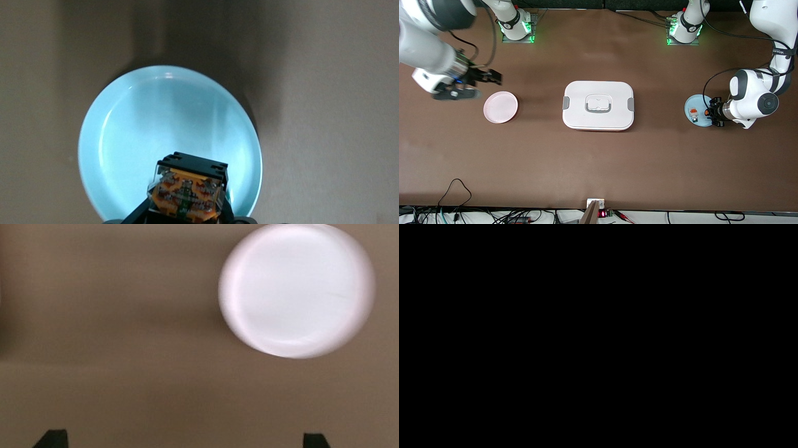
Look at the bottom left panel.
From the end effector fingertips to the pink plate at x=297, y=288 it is 399 millimetres.
